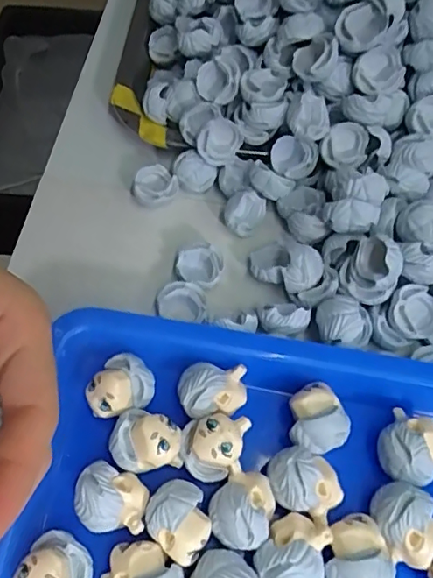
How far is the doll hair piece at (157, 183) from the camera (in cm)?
28.8
